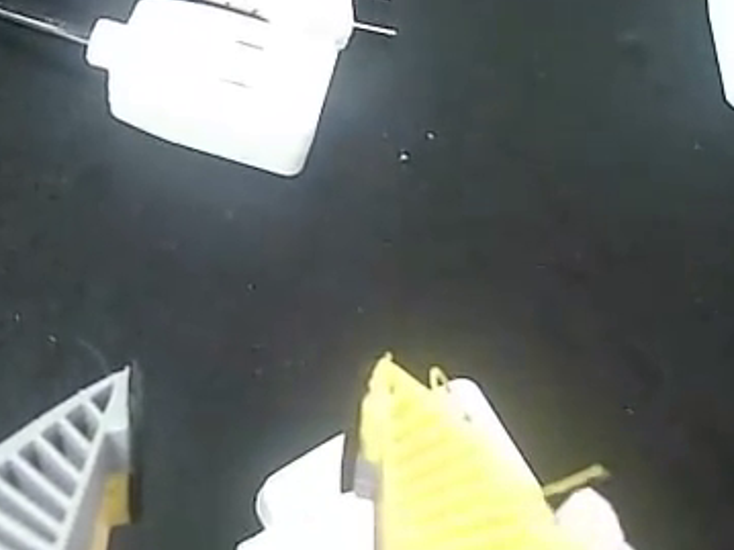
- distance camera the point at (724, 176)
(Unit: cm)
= 25.1
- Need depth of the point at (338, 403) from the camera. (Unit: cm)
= 19.7
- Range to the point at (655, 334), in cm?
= 22.5
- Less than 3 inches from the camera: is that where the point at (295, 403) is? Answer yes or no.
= no
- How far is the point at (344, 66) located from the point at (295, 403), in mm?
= 92
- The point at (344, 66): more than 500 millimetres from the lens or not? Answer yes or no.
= no
